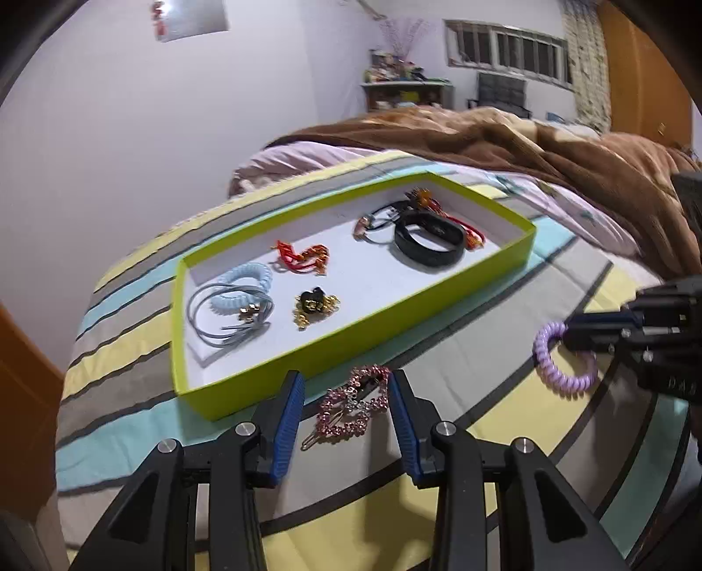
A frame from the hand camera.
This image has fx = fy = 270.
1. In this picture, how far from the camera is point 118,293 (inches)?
Close to 10.0 in.
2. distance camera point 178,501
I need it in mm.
It's 47 mm away.
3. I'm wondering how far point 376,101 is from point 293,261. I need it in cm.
249.9 cm
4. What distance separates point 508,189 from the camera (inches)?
I'd say 16.0 in.
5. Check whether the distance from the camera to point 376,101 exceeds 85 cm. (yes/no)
yes
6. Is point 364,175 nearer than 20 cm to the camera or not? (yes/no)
no
